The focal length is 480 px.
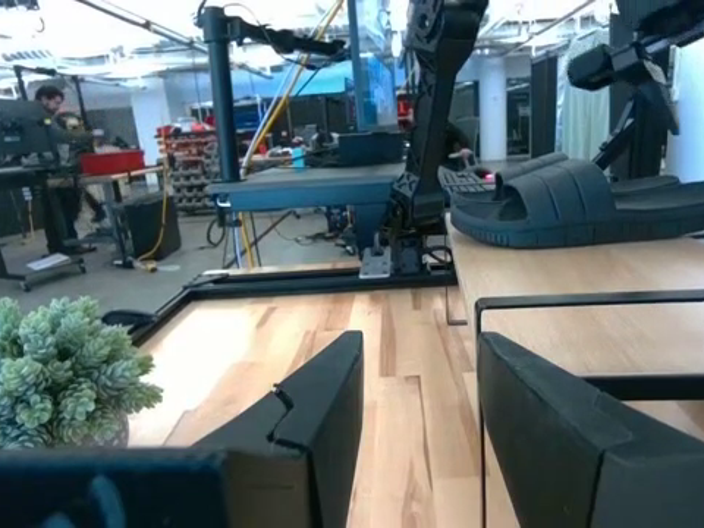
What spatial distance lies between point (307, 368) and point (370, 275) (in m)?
0.65

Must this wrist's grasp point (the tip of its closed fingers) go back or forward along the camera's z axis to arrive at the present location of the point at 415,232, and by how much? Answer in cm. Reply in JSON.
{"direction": "forward", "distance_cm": 63.7}

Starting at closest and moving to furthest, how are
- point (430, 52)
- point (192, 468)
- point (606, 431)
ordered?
point (192, 468), point (606, 431), point (430, 52)

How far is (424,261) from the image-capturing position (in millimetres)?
743

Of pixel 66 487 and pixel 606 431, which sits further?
pixel 606 431

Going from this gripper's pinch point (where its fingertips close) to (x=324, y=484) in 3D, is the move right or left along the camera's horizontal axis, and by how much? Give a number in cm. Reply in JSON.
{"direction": "left", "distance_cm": 2.0}

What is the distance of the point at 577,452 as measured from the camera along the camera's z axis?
6.1cm

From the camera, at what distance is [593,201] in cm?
39.5

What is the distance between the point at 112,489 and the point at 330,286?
26.65 inches

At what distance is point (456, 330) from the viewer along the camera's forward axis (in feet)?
1.81

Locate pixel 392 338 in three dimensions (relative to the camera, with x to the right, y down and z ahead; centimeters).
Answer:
(4.7, 8.5, 54.6)

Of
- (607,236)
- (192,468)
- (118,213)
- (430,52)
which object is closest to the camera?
(192,468)

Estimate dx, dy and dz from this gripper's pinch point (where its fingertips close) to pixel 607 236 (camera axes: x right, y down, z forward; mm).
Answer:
(207, -44, 292)

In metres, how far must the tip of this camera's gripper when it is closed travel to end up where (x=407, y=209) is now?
0.62

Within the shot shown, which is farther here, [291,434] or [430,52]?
[430,52]

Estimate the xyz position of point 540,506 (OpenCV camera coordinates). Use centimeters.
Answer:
(3.0, 3.8, 7.2)

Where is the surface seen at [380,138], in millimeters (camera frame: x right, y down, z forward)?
(83, -356, 1353)

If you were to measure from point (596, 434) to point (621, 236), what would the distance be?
0.40m

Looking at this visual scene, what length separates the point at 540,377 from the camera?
3.07 inches

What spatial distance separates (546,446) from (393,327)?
1.652 ft

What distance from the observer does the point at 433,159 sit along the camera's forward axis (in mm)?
662

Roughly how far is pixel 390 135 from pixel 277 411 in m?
1.35

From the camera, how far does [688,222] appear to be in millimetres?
395

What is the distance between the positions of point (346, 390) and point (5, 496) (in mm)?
49

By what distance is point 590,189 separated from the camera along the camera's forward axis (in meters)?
0.40

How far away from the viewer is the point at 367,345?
21.13 inches

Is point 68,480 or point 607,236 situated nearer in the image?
point 68,480
